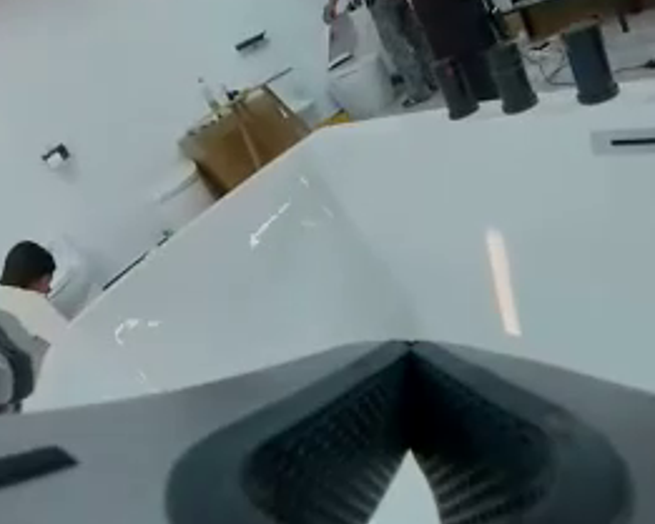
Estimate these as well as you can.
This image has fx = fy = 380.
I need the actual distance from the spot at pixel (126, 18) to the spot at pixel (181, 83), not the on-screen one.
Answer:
0.60 m
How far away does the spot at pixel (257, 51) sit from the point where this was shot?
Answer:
2.64 m
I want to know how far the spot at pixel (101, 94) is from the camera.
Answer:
2.28 m
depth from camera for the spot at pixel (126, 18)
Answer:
2.18 m
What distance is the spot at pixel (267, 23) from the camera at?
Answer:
2.59 m
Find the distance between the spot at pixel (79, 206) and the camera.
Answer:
2.43 m
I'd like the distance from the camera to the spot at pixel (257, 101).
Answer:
1.80 m
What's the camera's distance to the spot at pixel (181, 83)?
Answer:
2.48 m
